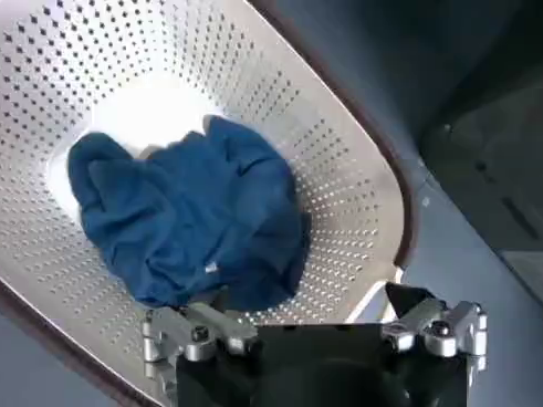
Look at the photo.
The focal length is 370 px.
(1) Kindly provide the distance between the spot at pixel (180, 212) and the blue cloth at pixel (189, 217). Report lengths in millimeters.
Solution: 10 mm
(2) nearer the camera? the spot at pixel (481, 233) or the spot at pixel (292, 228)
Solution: The spot at pixel (292, 228)
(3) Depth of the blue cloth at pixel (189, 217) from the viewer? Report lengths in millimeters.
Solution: 366 mm
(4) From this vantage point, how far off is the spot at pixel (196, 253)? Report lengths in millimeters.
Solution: 362 mm
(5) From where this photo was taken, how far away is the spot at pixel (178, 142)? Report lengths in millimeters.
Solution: 386 mm
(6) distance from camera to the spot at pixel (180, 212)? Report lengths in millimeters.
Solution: 365 mm
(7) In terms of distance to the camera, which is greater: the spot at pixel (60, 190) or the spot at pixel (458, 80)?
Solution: The spot at pixel (458, 80)
